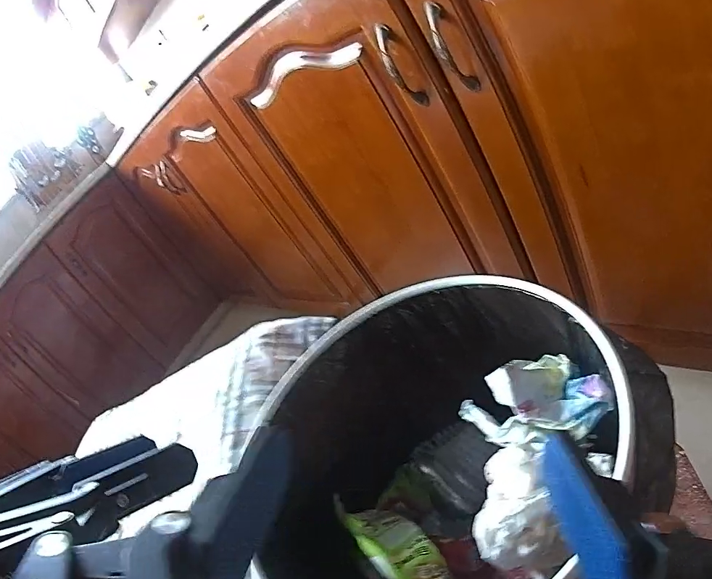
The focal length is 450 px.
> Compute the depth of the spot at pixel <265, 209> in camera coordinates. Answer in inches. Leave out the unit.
38.0
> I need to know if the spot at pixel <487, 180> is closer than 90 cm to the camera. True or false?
True
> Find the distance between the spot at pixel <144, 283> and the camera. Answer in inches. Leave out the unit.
60.2
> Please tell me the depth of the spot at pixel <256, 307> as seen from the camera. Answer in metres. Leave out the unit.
1.531
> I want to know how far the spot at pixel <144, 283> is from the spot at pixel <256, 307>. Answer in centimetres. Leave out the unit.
44.7
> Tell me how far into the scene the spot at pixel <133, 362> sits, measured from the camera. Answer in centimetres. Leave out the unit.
151.9
